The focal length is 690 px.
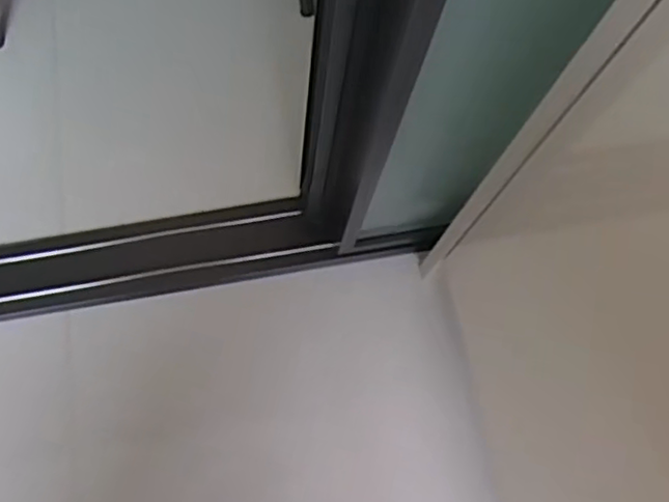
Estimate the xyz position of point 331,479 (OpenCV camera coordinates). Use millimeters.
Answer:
(-8, 292, 930)

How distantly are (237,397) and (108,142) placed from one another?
43.9cm

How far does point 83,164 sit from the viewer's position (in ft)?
3.22

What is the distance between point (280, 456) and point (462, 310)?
358mm

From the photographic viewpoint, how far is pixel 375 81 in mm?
497

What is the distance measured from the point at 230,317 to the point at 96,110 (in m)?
0.39

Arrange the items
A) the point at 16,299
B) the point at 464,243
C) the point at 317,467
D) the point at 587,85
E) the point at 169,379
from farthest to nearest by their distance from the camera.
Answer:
the point at 317,467 > the point at 169,379 > the point at 16,299 > the point at 464,243 > the point at 587,85

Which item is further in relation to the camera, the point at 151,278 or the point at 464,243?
the point at 151,278

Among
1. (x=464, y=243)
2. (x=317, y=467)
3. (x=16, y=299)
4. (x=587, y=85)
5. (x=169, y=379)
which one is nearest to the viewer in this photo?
(x=587, y=85)

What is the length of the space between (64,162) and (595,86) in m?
0.77

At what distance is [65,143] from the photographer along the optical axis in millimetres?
932

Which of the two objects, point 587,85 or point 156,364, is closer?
point 587,85

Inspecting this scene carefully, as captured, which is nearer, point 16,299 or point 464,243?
point 464,243

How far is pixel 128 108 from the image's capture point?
1.05 m

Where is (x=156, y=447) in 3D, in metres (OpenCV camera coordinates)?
(-0.219, 0.238, 0.847)

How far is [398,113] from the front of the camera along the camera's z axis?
1.556 ft

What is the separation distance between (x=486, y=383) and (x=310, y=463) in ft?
1.08

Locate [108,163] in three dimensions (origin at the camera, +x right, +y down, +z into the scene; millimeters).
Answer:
(-354, -137, 1039)

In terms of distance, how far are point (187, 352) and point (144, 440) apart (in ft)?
0.40

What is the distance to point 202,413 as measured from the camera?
86.2 centimetres

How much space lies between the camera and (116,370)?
0.81 m

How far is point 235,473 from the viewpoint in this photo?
0.90 m

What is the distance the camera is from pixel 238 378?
86.4cm
